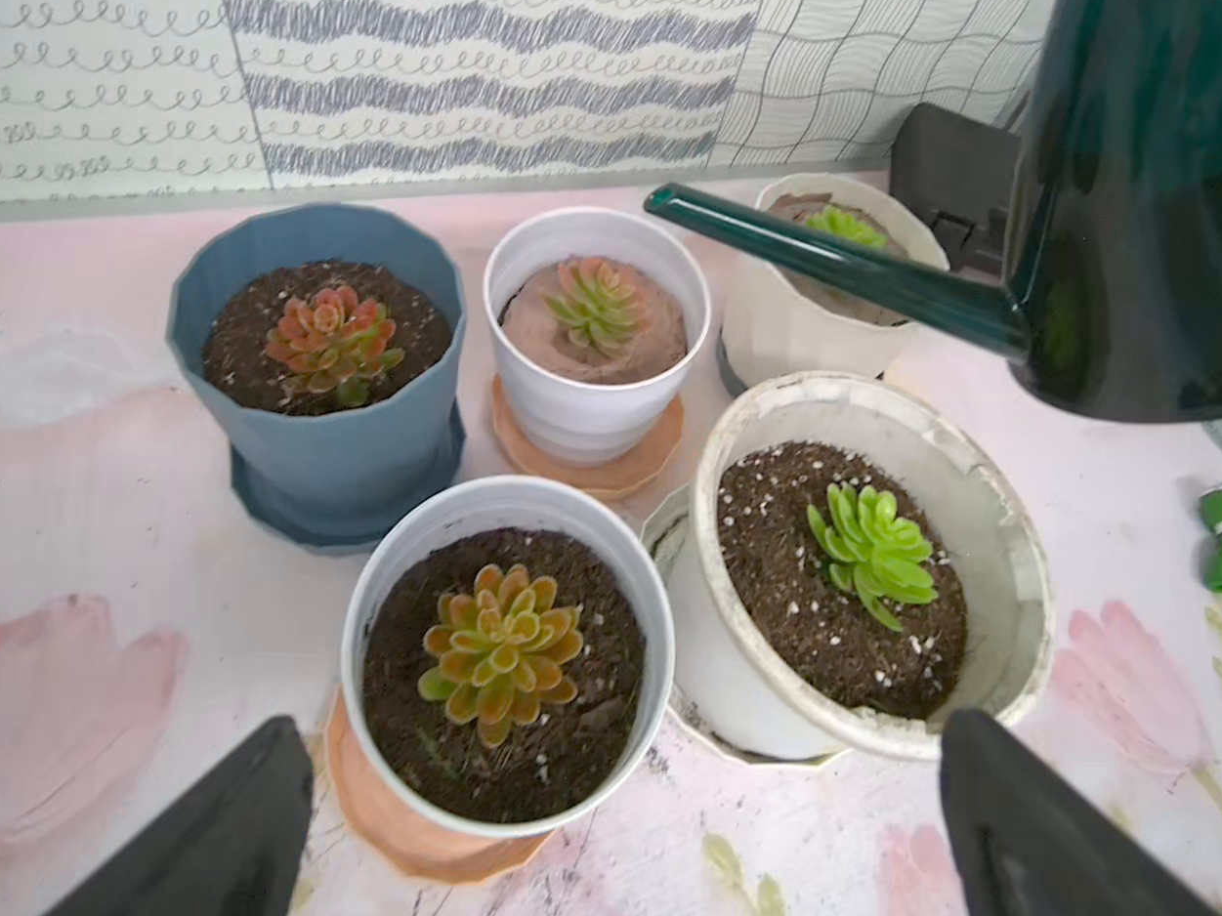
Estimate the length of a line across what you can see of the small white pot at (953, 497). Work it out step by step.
True size ≈ 16.5 cm
Opposite edges: (858, 377), (861, 749)
Apparent size = sqrt((861 - 858)^2 + (749 - 377)^2) = 372 px
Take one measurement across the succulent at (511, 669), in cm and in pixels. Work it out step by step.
True size ≈ 5.3 cm
Opposite edges: (461, 593), (539, 711)
Apparent size = sqrt((539 - 461)^2 + (711 - 593)^2) = 141 px
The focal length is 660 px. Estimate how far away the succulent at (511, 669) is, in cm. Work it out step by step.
Depth = focal length * true size / apparent size = 660 * 5.3 / 141 = 24.8 cm
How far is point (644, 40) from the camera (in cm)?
55.9
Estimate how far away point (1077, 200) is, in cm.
21.8
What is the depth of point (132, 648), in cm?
33.6
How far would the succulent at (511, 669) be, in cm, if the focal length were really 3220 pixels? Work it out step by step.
Depth = focal length * true size / apparent size = 3220 * 5.3 / 141 = 121.0 cm
